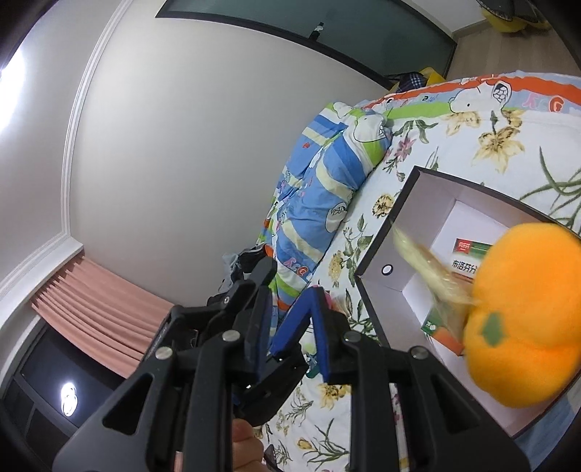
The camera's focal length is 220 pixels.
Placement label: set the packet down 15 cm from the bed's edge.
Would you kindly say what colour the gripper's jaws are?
The gripper's jaws are black.

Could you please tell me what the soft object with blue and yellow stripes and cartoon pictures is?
It looks like a pillow.

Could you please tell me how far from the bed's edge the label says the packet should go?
15 cm

Work out whether the box at (377, 250) or the packet at (468, 254) is the more distant one.
box

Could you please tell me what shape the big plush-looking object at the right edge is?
Rounded, like a ball

Depth comparison between pixel (260, 203) and pixel (408, 322): which is farther?
pixel (260, 203)

Estimate the camera's range to pixel (189, 102). [mm] Just the number.
1120

